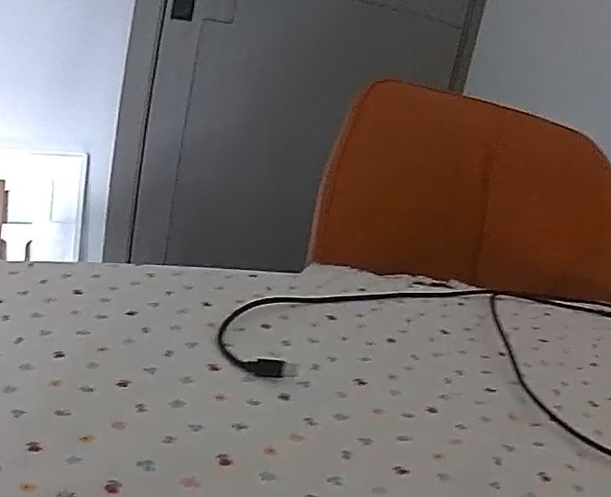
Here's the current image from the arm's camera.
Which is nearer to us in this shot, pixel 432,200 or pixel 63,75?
Pixel 432,200.

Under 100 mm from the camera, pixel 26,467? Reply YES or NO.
NO.

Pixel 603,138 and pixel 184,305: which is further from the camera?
Pixel 603,138.

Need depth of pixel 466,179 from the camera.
Approximately 833 mm.

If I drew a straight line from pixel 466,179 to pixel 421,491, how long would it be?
Approximately 577 mm.

